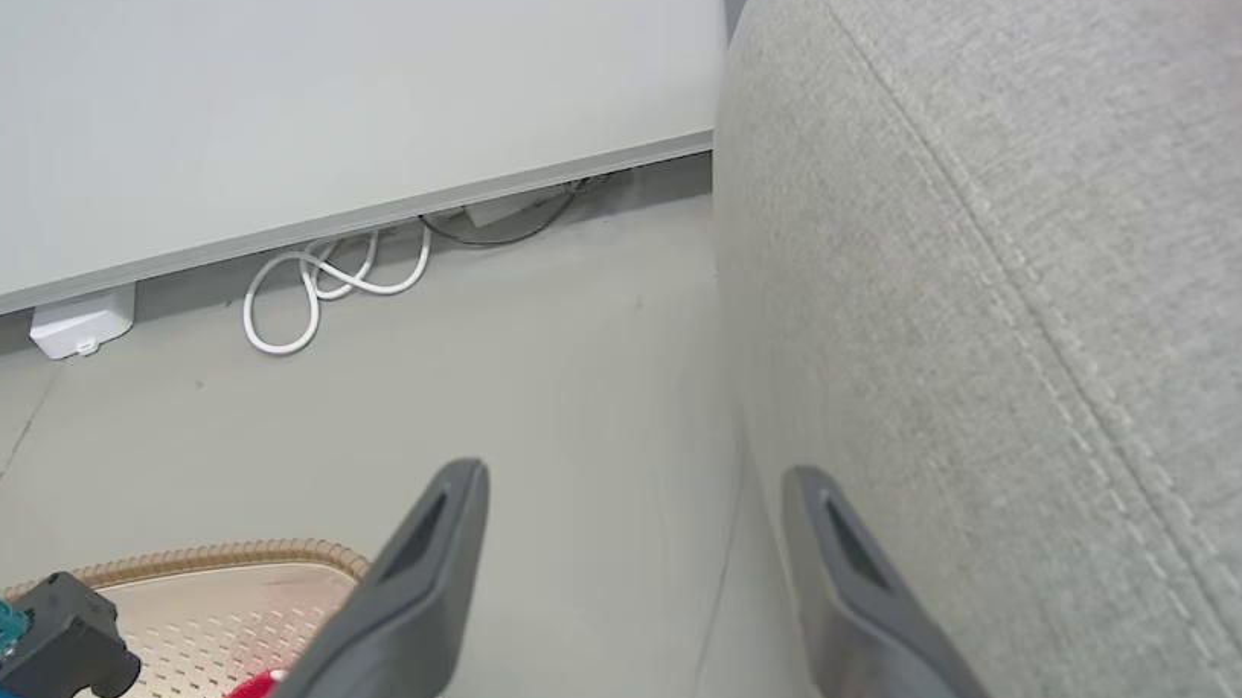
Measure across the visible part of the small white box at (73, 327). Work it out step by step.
Real size ≈ 10.1 cm
Edges: (32, 339), (133, 312)
Size in pixels = √((133 − 32)² + (339 − 312)²) = 105 px
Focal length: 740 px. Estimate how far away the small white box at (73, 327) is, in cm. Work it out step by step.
Distance from the camera = focal length × real size ÷ size in pixels = 740 × 10.1 ÷ 105 = 71.2 cm
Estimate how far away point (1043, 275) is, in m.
0.158
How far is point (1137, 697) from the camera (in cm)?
12.0
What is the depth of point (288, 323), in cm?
73.9
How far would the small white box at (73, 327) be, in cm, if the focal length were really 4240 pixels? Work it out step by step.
Distance from the camera = focal length × real size ÷ size in pixels = 4240 × 10.1 ÷ 105 = 407.8 cm
